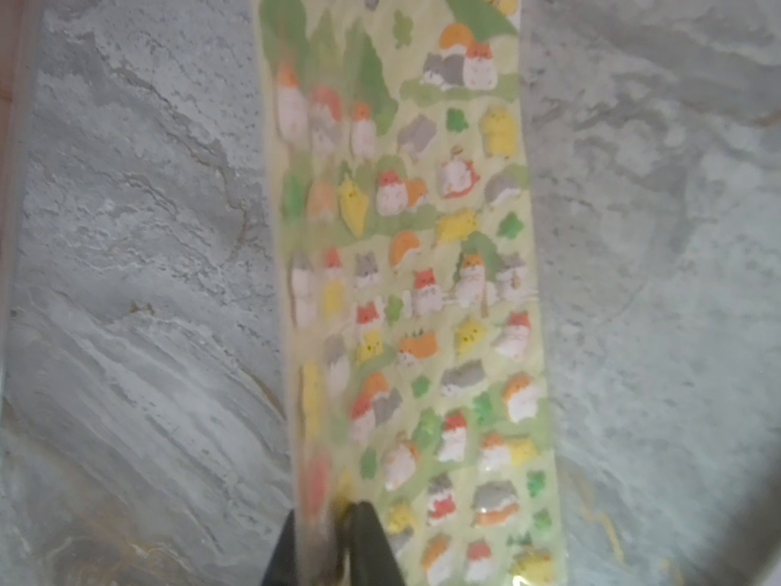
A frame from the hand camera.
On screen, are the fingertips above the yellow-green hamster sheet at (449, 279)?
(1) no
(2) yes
1
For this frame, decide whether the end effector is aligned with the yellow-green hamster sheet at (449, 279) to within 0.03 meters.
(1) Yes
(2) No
2
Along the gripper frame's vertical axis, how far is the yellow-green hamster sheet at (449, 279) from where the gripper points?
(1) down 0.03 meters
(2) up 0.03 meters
2
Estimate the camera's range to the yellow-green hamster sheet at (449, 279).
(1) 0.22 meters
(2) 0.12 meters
2
